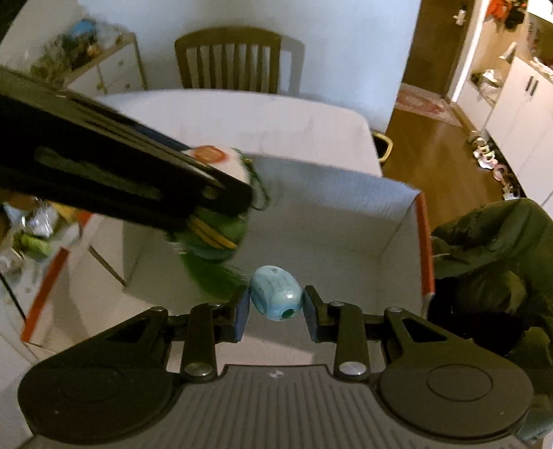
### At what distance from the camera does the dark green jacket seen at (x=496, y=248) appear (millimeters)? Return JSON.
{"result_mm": 406}

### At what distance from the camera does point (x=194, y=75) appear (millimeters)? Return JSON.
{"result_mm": 1020}

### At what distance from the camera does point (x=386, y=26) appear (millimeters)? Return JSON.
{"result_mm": 800}

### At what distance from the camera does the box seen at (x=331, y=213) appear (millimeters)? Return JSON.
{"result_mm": 256}

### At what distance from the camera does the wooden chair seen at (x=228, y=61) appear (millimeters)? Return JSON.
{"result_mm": 982}

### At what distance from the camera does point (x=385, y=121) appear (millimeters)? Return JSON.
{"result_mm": 1194}

